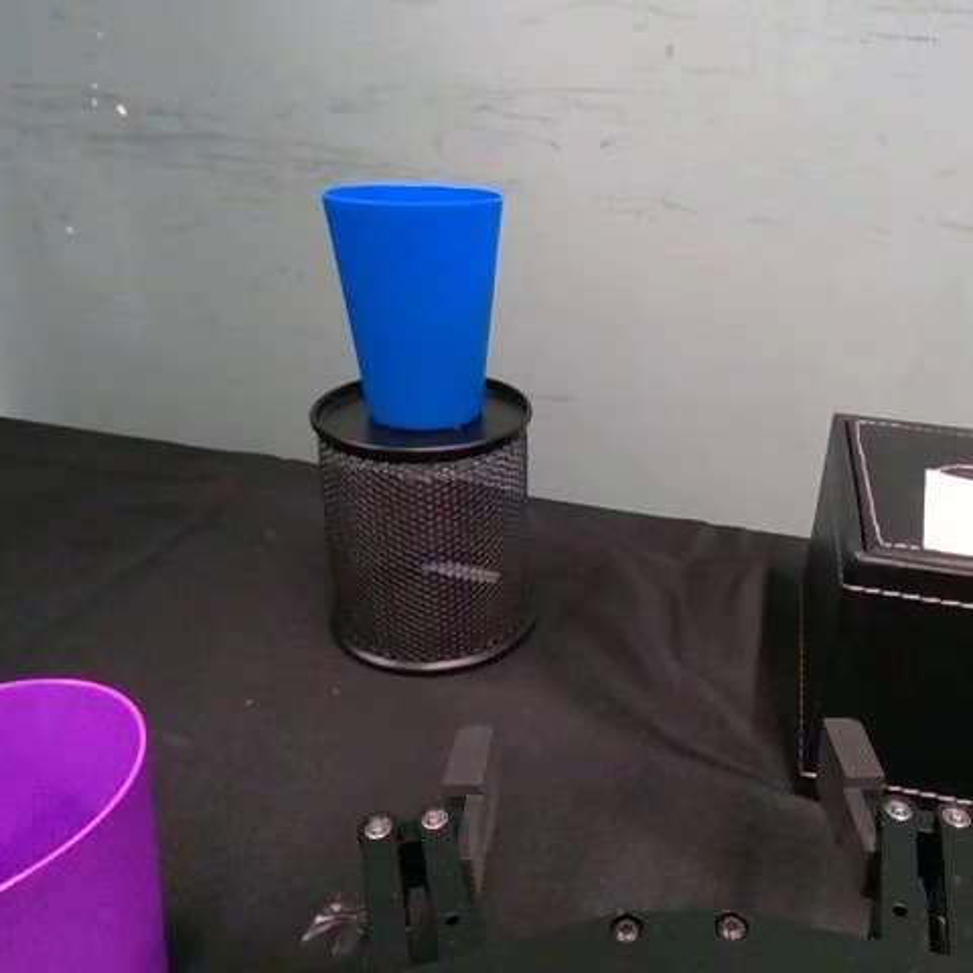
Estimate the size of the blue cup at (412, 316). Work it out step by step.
True size ≈ 9.3 cm
Edges: (412, 185), (412, 428)
Size in the image = 428 − 185 = 243 px
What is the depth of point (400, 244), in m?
0.258
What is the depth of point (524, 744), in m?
0.284
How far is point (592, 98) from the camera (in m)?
0.639
